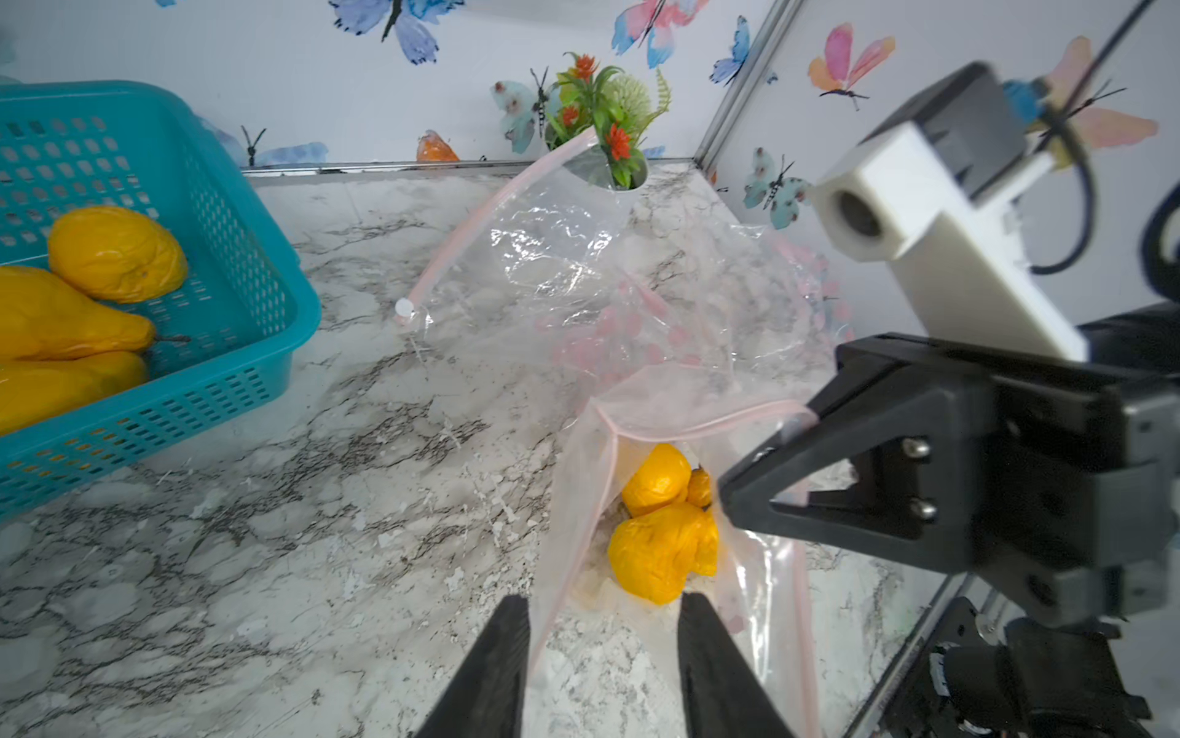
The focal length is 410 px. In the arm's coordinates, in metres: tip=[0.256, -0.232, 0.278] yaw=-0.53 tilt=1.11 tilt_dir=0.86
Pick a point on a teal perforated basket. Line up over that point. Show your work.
Teal perforated basket: pixel (255, 256)
Spot straight below the gripper: (469, 663)
Error right in the picture: about -0.200 m
Error up in the picture: about 0.227 m
Picture right, in the arm's axes = (cos(yaw), sin(yaw)) = (cos(-0.53), sin(-0.53)) = (0.863, -0.506)
Picture up, in the arm's axes = (-sin(yaw), cos(yaw)) = (0.506, 0.863)
Move = error right * picture right + error up * picture up = -0.200 * (0.863, -0.506) + 0.227 * (0.506, 0.863) = (-0.058, 0.297) m
New position = tip + move = (0.256, -0.232) + (-0.058, 0.297) = (0.198, 0.065) m
Length of the move = sqrt((-0.058)^2 + 0.297^2) = 0.303 m
Already lined up (within 0.02 m)? 0.303 >= 0.02, so no
